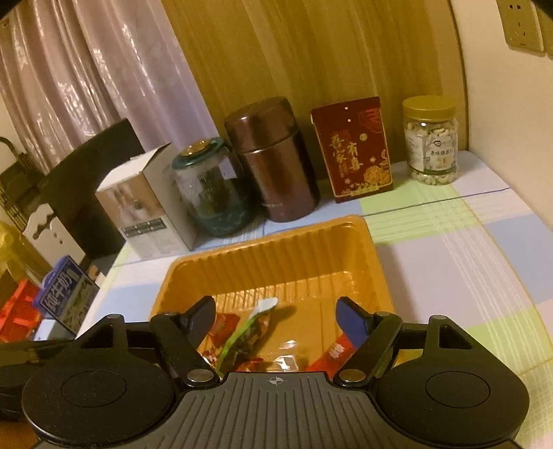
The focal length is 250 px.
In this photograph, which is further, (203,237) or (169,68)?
(169,68)

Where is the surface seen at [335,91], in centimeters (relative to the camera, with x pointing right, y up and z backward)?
(10.2, 25.6, -38.8)

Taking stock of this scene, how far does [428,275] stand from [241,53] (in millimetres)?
435

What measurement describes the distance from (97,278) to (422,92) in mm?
1182

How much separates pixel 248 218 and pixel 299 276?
0.562 feet

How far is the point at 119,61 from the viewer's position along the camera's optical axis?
97.2 cm

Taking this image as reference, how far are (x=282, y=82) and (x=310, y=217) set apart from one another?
9.40 inches

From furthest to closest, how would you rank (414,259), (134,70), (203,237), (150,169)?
1. (134,70)
2. (203,237)
3. (150,169)
4. (414,259)

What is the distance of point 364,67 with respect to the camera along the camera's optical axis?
13.98 inches

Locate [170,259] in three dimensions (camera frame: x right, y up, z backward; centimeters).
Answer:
(-20.3, -3.8, -47.0)

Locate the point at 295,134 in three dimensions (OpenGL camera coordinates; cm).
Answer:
(2.9, 15.8, -37.0)

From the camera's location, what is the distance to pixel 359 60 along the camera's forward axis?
1.140 feet

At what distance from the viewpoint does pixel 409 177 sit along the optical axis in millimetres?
420

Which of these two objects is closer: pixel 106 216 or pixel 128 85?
pixel 106 216

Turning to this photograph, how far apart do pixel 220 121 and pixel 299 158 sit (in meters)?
0.171

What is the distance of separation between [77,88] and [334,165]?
162.2cm

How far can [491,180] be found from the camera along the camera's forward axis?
33.7 cm

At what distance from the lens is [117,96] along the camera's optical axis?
108.4cm

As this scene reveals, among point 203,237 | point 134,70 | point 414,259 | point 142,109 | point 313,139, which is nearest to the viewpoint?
point 414,259

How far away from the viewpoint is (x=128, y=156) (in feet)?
2.381

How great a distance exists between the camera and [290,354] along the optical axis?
0.855ft

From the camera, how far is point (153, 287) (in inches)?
16.70
